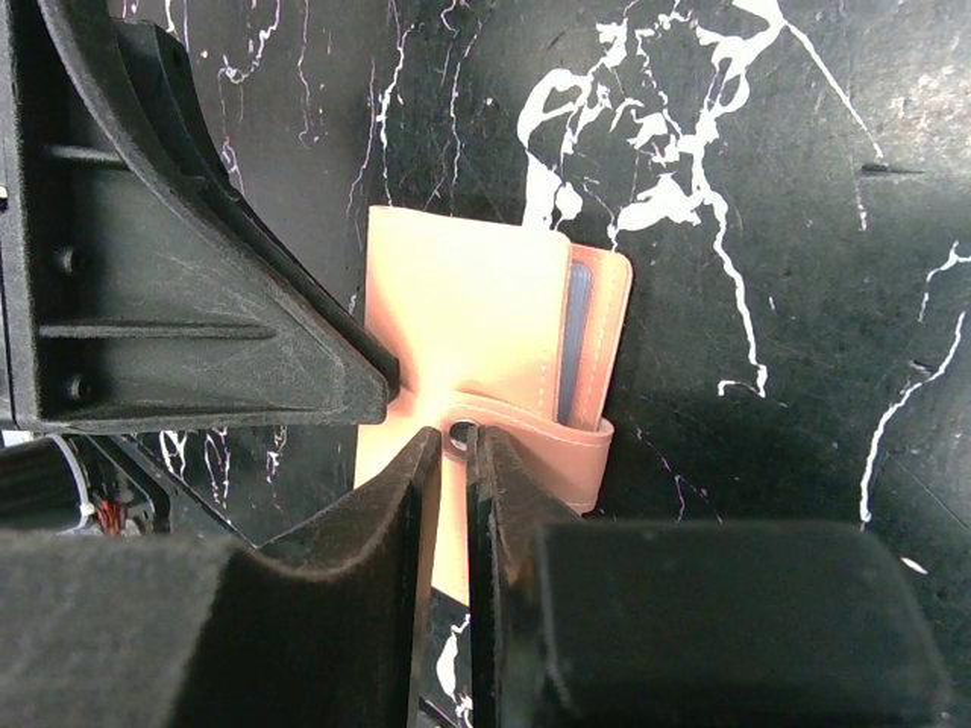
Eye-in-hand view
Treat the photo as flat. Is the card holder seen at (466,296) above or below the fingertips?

Above.

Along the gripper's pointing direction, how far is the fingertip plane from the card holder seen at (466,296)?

3.1 cm.

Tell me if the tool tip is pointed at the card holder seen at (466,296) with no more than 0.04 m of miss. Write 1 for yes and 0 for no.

1

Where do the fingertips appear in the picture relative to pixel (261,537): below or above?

Above.

